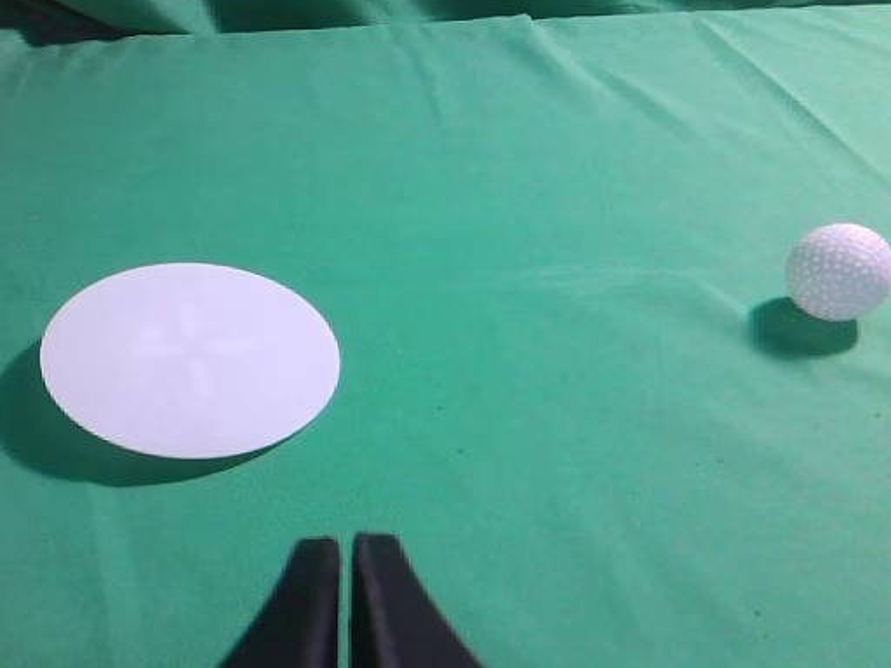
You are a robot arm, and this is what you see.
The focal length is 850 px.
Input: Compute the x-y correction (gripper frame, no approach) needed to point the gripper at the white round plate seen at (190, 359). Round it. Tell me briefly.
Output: Move 2 inches left and 2 inches down.
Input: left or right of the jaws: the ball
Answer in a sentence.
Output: Compared with the jaws, the ball is off to the right.
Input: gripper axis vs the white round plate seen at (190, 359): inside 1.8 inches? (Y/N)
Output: N.
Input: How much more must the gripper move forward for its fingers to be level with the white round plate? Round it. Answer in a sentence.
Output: In the pointing direction, the distance still to close between the jaws and the white round plate is 9 inches.
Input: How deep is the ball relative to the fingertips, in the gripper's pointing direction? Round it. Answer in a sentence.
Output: The gripper's remaining advance to be level with the ball is 9 inches.
